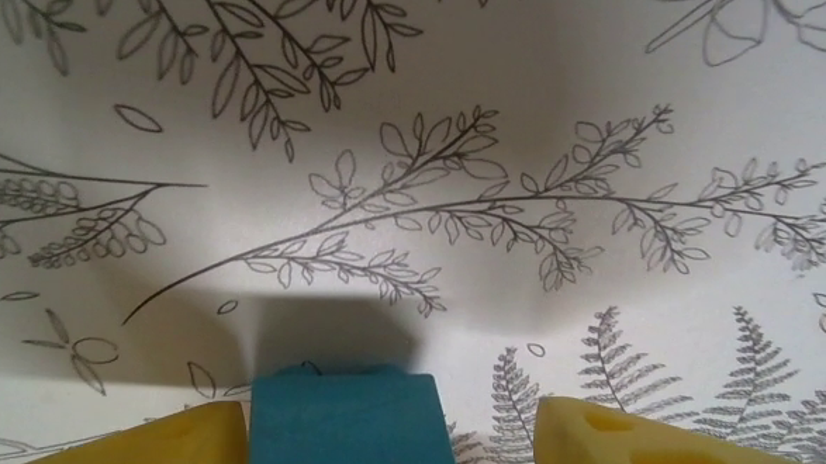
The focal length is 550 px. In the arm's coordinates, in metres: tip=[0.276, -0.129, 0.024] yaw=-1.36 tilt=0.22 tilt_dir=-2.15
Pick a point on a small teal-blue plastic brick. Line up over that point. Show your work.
Small teal-blue plastic brick: pixel (349, 446)
Where the gripper would land: (380, 373)
Gap right in the image ≈ -0.008 m
Gap up in the image ≈ 0.007 m, after correcting for the viewing angle (in raw pixels, the point is below the landing spot)
Image right, in the arm's axes = (cos(yaw), sin(yaw)) = (cos(-1.36), sin(-1.36)) = (0.209, -0.978)
Image up, in the arm's axes = (-sin(yaw), cos(yaw)) = (0.978, 0.209)
Move = gap right * image right + gap up * image up = -0.008 * (0.209, -0.978) + 0.007 * (0.978, 0.209) = (0.005, 0.009) m
Goal = tip + move = (0.276, -0.129) + (0.005, 0.009) = (0.281, -0.120) m
Length of the move = sqrt(0.005^2 + 0.009^2) = 0.010 m
Lined up before the move (within 0.02 m)? 0.010 < 0.02, so yes
